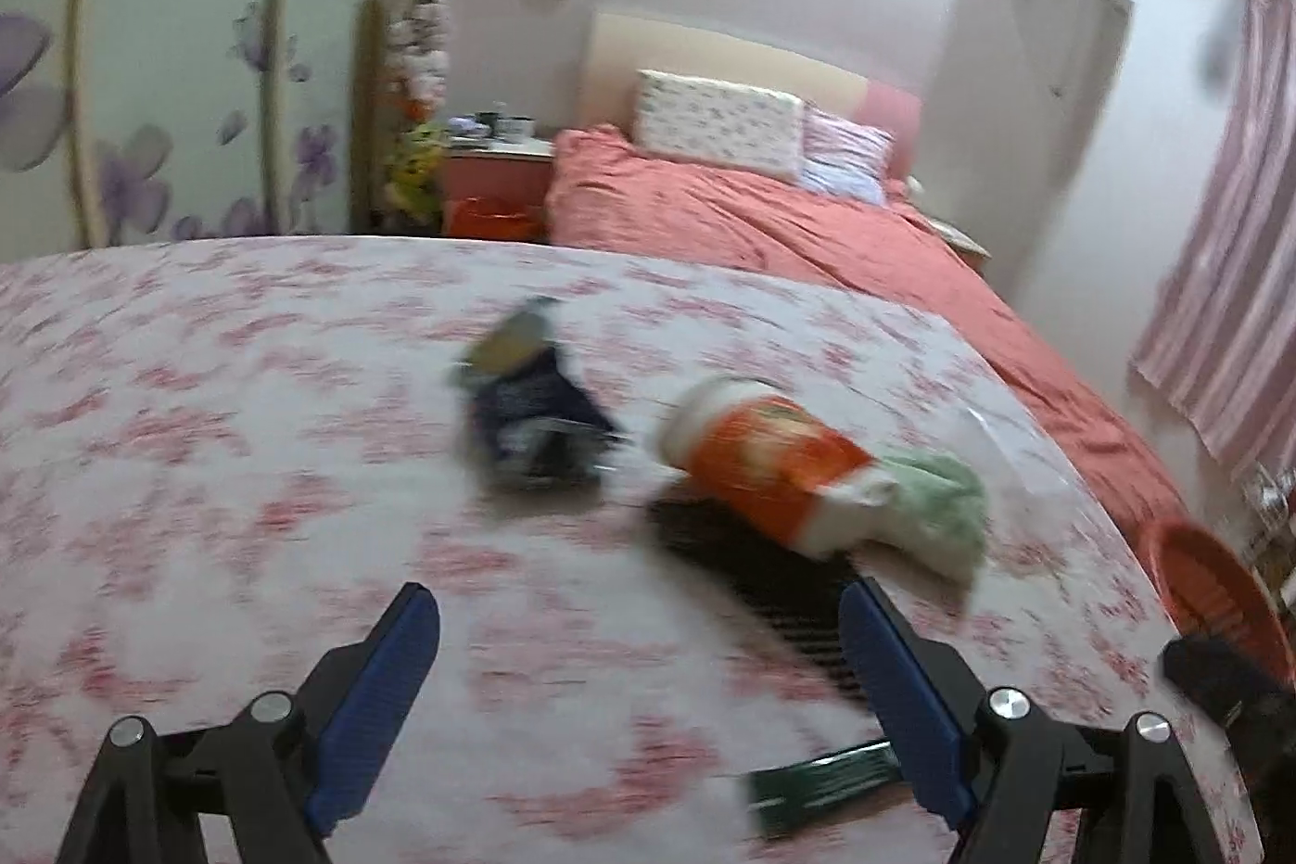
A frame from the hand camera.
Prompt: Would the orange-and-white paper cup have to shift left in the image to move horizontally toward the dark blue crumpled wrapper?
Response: Yes.

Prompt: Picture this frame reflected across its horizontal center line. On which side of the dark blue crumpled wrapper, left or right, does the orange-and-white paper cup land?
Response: Right.

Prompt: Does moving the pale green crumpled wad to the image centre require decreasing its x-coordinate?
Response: Yes.

